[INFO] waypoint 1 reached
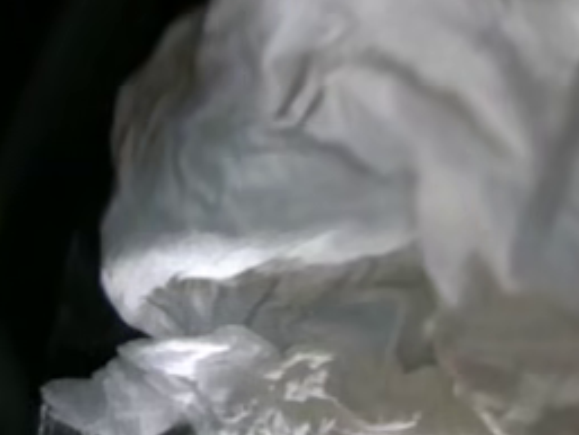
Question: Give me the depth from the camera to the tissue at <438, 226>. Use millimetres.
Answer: About 97 millimeters from the camera.

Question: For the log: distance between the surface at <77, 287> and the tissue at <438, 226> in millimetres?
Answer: ~49 millimeters

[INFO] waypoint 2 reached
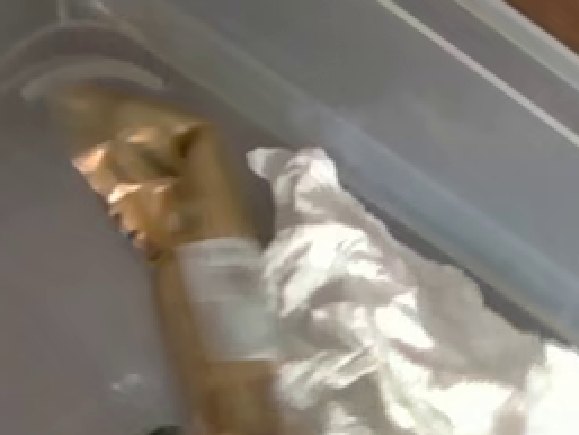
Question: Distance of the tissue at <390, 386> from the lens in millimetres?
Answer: Approximately 183 millimeters.

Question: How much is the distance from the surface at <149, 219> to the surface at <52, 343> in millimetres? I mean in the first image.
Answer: approx 23 millimeters

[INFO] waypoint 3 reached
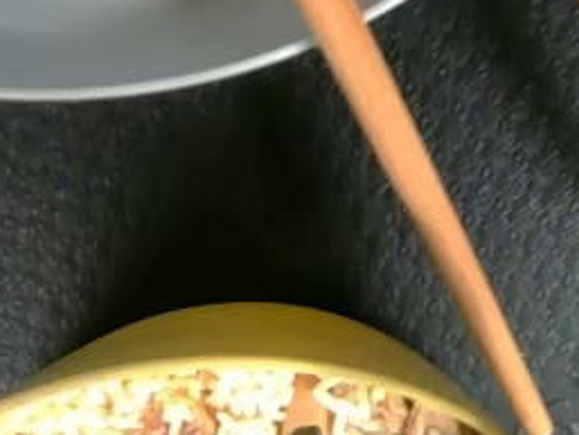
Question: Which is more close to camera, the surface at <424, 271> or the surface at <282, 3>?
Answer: The surface at <282, 3>, it seems.

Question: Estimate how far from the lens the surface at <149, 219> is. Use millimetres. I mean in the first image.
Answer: 100 millimeters or so.

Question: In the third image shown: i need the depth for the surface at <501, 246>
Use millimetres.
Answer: Looks like 135 millimeters.

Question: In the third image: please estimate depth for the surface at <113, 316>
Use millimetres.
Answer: Maybe 143 millimeters.

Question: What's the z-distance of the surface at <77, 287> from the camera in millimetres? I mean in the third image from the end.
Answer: Its depth is about 107 millimeters.

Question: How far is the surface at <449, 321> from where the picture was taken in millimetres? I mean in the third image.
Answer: Its depth is about 139 millimeters.

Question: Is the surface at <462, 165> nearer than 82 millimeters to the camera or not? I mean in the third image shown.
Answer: no

